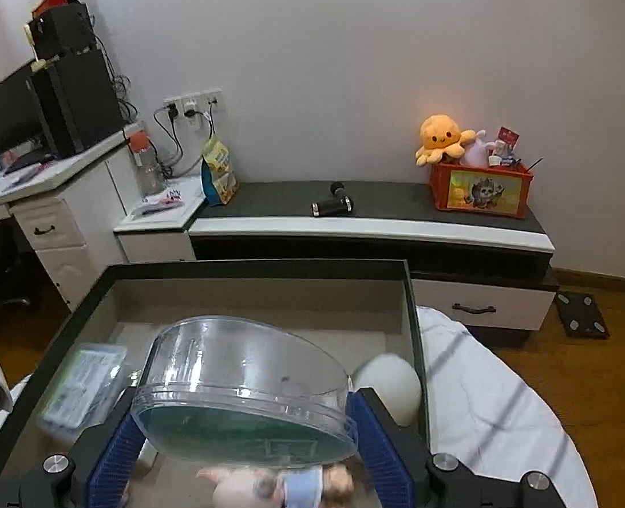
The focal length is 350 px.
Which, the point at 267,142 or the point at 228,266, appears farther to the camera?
the point at 267,142

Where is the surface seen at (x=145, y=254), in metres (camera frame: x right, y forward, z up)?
(-0.597, 1.172, 0.009)

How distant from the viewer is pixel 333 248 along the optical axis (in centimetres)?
105.2

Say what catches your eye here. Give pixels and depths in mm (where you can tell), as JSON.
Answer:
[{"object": "flat clear packet", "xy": [85, 383]}, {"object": "striped round table", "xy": [501, 403], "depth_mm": 220}, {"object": "low cabinet", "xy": [369, 231], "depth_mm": 1010}, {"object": "clear plastic dome case", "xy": [246, 389]}, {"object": "doll", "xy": [284, 495], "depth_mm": 153}]

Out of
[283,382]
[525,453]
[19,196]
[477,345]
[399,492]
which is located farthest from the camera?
[19,196]

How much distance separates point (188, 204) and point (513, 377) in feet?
3.774

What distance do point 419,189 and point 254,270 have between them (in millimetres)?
1056

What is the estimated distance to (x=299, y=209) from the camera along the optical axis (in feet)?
3.777

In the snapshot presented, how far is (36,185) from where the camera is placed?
2.803ft

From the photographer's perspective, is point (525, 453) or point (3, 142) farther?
point (3, 142)

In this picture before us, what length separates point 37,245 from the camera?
3.279 feet

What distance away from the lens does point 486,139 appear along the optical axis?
100.5 cm

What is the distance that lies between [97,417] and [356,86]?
120.1cm

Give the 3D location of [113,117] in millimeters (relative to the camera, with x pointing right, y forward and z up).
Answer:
(-732, 1142, 562)

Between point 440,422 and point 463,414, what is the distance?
19mm

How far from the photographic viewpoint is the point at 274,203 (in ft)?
3.930

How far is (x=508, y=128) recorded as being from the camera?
1094 mm

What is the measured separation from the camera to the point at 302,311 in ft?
1.013
